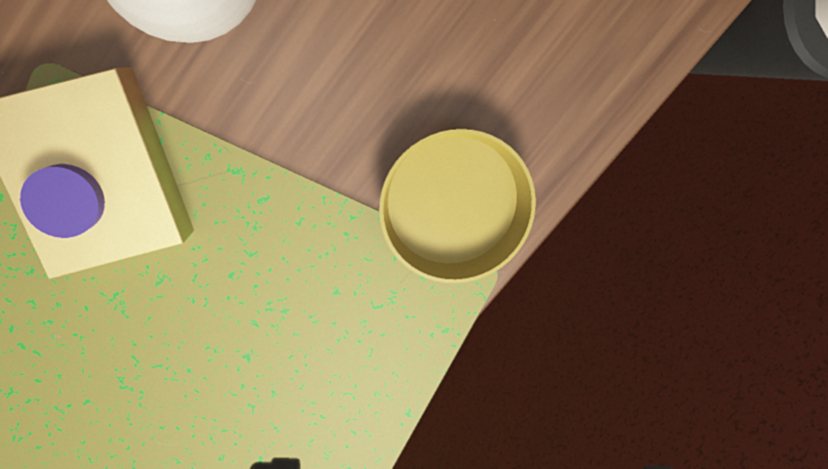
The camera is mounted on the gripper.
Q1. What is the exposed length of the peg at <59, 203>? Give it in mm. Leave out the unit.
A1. 8

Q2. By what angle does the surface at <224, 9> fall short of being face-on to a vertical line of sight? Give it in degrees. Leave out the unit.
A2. 61

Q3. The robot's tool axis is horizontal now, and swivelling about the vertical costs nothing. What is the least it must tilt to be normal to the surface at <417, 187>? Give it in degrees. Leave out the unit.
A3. 90

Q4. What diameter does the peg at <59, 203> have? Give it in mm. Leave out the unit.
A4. 32

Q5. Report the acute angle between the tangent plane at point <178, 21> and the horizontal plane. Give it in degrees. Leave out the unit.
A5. 50

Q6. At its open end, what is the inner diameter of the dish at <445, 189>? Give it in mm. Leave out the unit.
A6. 75

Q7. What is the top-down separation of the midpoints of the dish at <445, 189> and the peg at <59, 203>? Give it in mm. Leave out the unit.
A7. 182

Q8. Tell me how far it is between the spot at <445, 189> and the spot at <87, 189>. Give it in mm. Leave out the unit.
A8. 167

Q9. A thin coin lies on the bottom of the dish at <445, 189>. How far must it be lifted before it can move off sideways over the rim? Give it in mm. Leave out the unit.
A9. 15

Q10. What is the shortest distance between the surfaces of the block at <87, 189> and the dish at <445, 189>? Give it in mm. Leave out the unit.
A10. 94

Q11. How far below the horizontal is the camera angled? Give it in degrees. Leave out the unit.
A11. 72

